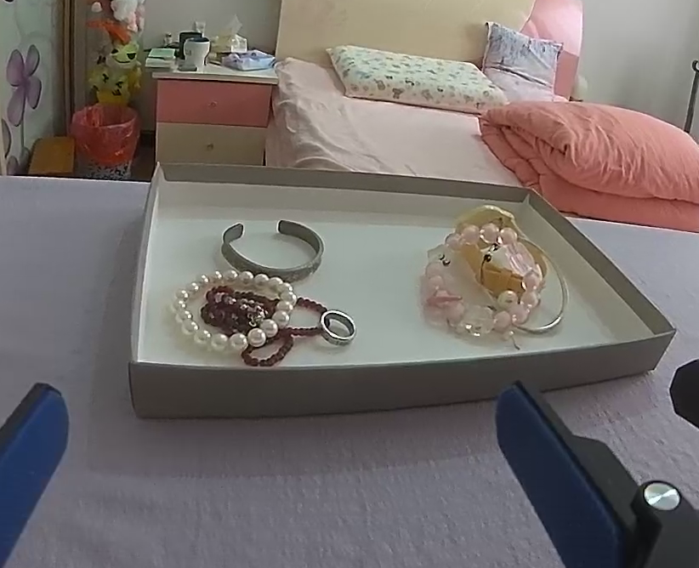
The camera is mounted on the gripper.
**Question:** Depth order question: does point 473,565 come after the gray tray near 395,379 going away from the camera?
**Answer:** Nope.

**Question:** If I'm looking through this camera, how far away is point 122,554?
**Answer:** Approximately 16 centimeters.

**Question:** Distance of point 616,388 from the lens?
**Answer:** Approximately 30 centimeters.

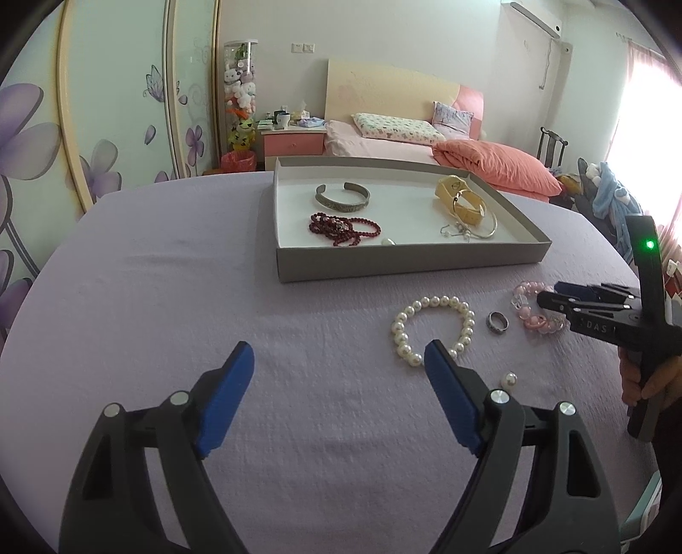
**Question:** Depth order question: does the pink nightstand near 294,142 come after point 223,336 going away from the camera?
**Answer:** Yep.

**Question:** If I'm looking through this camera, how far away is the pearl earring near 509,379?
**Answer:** Approximately 15 centimeters.

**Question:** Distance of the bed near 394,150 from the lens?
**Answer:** Approximately 146 centimeters.

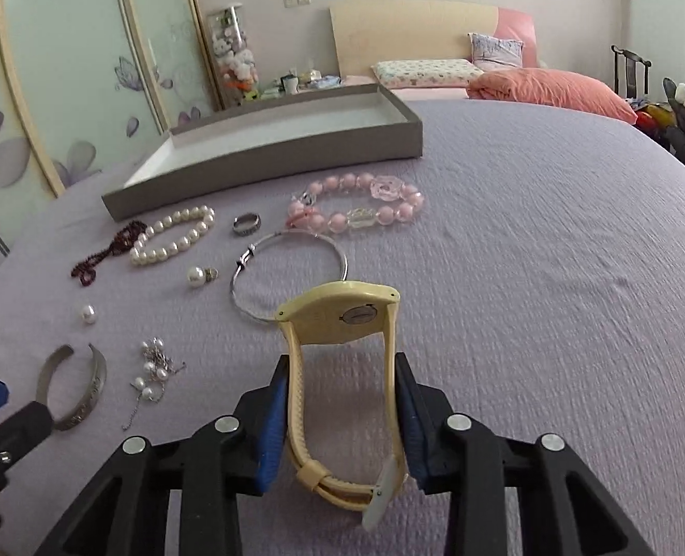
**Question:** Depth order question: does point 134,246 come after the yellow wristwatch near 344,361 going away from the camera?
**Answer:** Yep.

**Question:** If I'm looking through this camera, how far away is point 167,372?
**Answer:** Approximately 15 centimeters.

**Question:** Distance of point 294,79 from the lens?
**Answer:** Approximately 175 centimeters.

